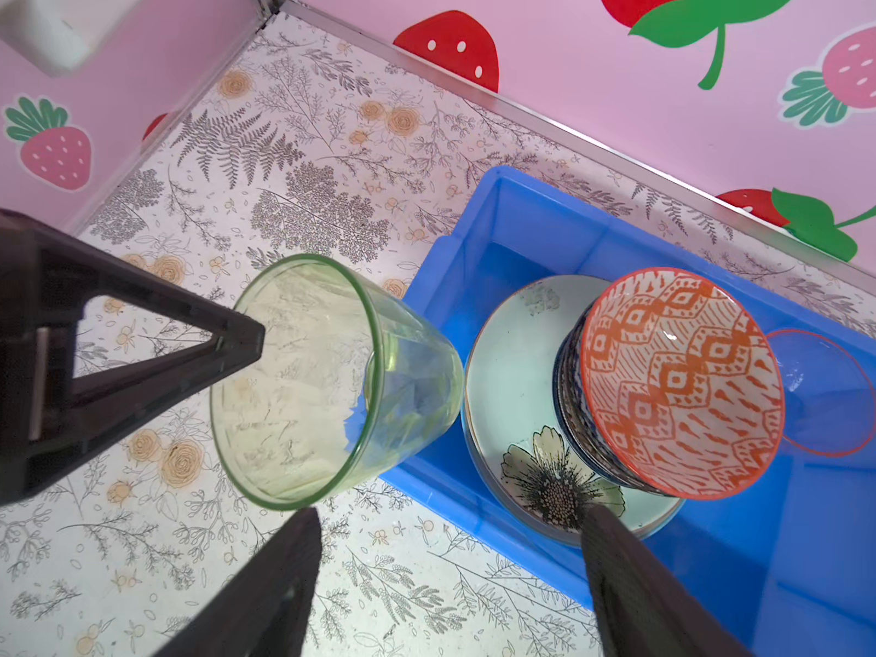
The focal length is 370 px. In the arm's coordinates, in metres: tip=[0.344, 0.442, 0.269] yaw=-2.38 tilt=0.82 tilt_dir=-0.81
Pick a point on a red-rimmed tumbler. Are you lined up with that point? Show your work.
Red-rimmed tumbler: at (831, 398)
Where the gripper would land if it went straight down: (448, 490)
Error right in the picture ~ 0.337 m
Error up in the picture ~ 0.065 m
Picture right, in the arm's axes = (cos(yaw), sin(yaw)) = (cos(-2.38), sin(-2.38)) = (-0.724, -0.690)
Picture up, in the arm's axes = (-sin(yaw), cos(yaw)) = (0.690, -0.724)
Move = error right * picture right + error up * picture up = 0.337 * (-0.724, -0.690) + 0.065 * (0.690, -0.724) = (-0.199, -0.280) m
Goal = tip + move = (0.344, 0.442) + (-0.199, -0.280) = (0.145, 0.162) m
Distance to move = sqrt((-0.199)**2 + (-0.280)**2) = 0.344 m
Lined up (within 0.02 m)? 0.344 >= 0.02, so no
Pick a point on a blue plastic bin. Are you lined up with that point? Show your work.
Blue plastic bin: at (854, 568)
Where the gripper would land if it went straight down: (448, 490)
Error right in the picture ~ 0.278 m
Error up in the picture ~ -0.049 m
Picture right, in the arm's axes = (cos(yaw), sin(yaw)) = (cos(-2.38), sin(-2.38)) = (-0.724, -0.690)
Picture up, in the arm's axes = (-sin(yaw), cos(yaw)) = (0.690, -0.724)
Move = error right * picture right + error up * picture up = 0.278 * (-0.724, -0.690) + (-0.049) * (0.690, -0.724) = (-0.235, -0.156) m
Goal = tip + move = (0.344, 0.442) + (-0.235, -0.156) = (0.109, 0.286) m
Distance to move = sqrt((-0.235)**2 + (-0.156)**2) = 0.282 m
Lined up (within 0.02 m)? 0.282 >= 0.02, so no
